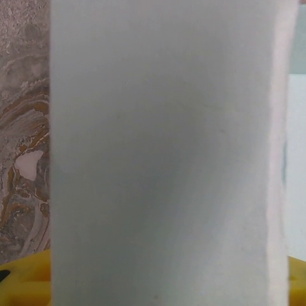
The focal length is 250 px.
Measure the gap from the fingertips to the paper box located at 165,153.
6 centimeters

